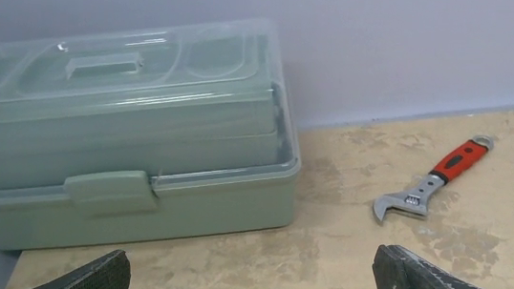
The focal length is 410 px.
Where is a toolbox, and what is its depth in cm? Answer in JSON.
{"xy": [106, 137], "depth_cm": 43.1}
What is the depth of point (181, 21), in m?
0.600
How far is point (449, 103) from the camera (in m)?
0.722
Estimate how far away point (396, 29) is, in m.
0.634
